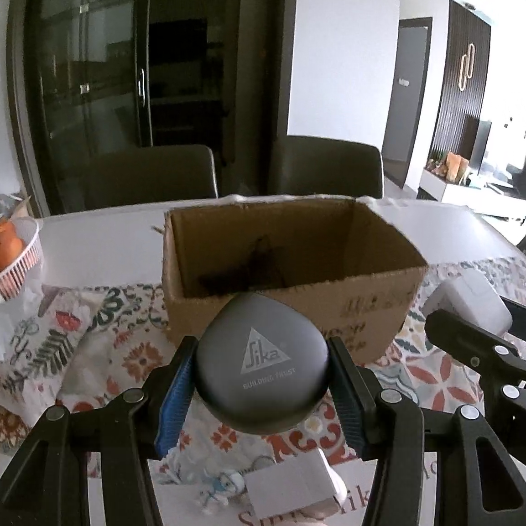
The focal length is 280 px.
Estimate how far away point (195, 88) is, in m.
1.30
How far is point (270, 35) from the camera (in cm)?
111.2
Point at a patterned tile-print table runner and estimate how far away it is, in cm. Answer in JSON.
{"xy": [126, 343], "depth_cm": 32.6}
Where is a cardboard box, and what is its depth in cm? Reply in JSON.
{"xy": [329, 259], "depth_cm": 36.9}
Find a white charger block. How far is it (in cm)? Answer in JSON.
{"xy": [468, 296], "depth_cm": 11.5}
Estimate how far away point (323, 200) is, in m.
0.32
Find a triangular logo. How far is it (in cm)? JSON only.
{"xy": [260, 353], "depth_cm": 9.8}
